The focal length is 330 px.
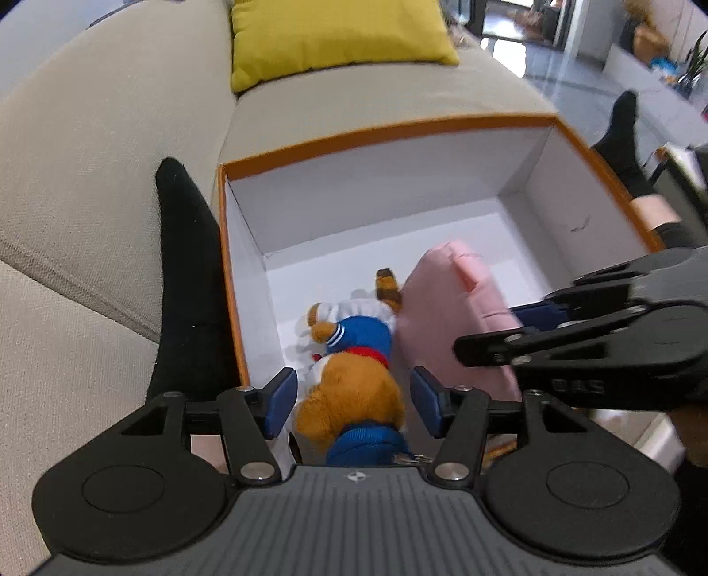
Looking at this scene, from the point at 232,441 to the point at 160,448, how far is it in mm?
18

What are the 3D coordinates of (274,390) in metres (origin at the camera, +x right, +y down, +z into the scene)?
(-0.029, 0.032, 0.112)

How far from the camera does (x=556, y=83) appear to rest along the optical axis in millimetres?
1429

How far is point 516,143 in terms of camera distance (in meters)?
0.272

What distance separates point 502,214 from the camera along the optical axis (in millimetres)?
327

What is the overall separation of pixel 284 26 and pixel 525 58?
6.787ft

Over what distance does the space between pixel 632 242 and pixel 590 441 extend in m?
0.237

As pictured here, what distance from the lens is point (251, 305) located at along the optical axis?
0.688 feet

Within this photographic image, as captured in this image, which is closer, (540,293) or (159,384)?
(159,384)

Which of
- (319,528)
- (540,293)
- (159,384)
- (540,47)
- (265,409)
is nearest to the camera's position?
(319,528)

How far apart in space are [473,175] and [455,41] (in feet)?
2.074

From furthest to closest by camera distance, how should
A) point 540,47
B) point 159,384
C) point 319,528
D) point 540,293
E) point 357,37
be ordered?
point 540,47, point 357,37, point 540,293, point 159,384, point 319,528

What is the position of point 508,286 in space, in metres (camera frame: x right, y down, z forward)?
(0.144, -0.012, 0.291)

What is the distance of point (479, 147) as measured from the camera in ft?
0.876

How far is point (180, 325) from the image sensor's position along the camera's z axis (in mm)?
255

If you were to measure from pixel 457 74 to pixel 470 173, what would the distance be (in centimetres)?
38.5

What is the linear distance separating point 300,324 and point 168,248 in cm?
16.2

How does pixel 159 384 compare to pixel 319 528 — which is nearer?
pixel 319 528

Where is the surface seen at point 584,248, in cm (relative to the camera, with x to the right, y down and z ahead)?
(22.1, -4.9, 26.4)

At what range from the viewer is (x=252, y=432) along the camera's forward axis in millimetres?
76

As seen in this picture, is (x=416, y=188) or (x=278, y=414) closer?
(x=278, y=414)

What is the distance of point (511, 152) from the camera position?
11.08 inches

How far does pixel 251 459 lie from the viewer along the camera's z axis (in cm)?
6.5
